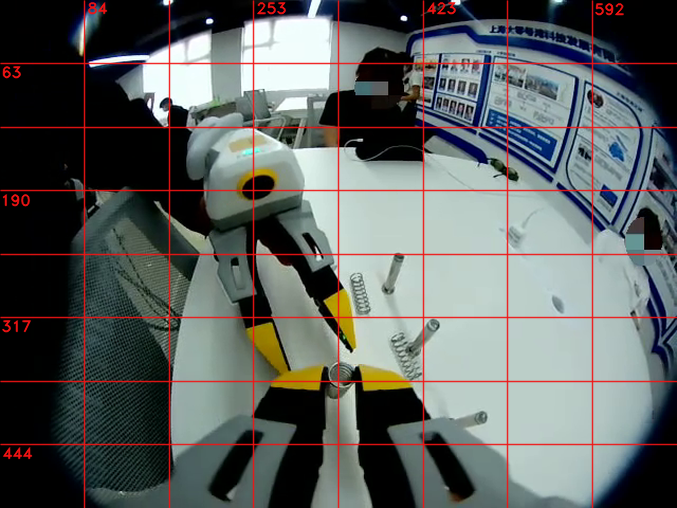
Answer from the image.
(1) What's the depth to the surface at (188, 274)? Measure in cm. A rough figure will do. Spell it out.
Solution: Twenty-eight centimetres
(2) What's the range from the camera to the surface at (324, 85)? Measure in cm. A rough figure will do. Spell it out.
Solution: Three hundred twenty-eight centimetres
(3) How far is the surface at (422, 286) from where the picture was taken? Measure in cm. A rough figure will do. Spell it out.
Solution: Twenty-eight centimetres
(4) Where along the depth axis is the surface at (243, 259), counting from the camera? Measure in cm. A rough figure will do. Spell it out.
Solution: Sixteen centimetres
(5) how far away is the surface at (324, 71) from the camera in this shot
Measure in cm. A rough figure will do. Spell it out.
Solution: Three hundred five centimetres
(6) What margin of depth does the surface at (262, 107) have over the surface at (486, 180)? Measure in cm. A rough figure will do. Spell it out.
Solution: One hundred twenty centimetres
